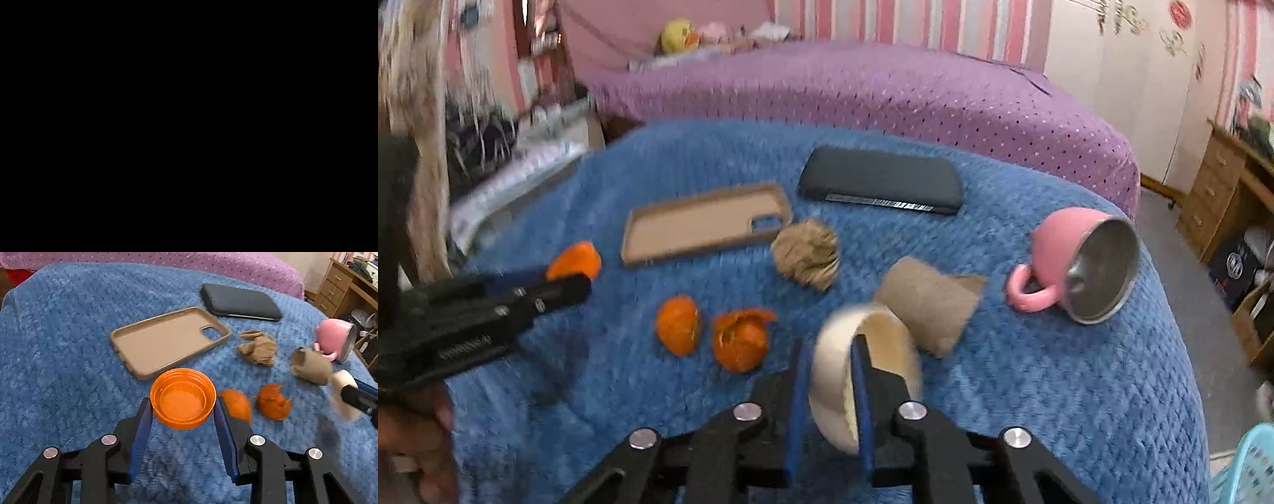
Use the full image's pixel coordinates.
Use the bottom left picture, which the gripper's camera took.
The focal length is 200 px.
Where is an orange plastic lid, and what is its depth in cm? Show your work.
Position in the image: (183, 398)
Edge pixels: (170, 428), (193, 369)
Size in the image = sqrt((193 - 170)**2 + (428 - 369)**2) = 63 px
Actual size ~ 3.9 cm
Distance from the camera = focal length * actual size / size in the image = 200 * 3.9 / 63 = 12.4 cm
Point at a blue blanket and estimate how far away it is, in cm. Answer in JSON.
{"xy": [37, 375], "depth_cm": 15.6}
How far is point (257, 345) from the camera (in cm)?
21.9
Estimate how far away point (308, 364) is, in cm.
21.9
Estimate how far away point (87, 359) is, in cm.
18.6
